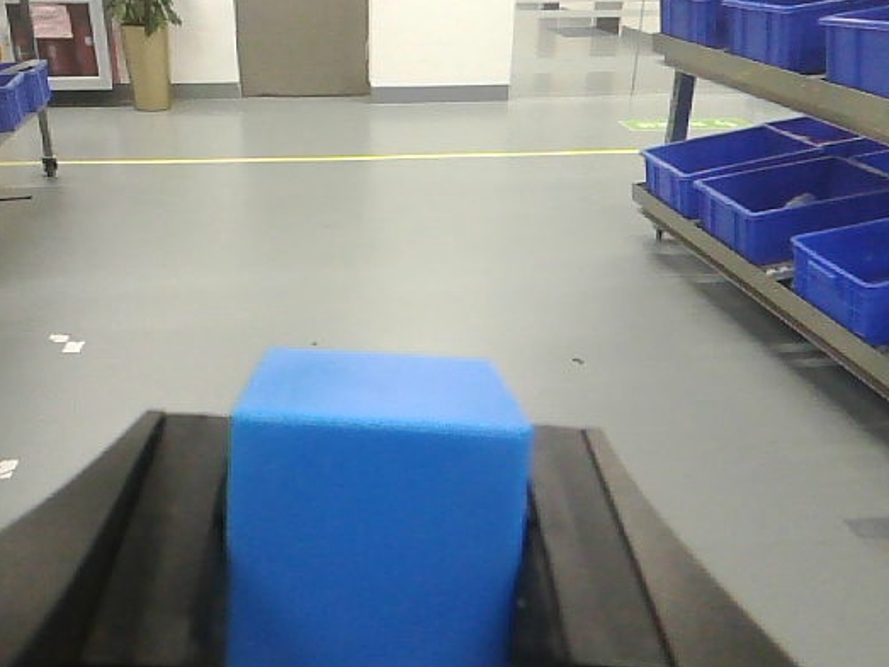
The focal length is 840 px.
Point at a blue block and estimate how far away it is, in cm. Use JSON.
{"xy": [379, 467], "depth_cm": 8.9}
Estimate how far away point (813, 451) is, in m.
1.83
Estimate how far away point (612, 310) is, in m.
2.46
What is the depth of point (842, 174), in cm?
250.4
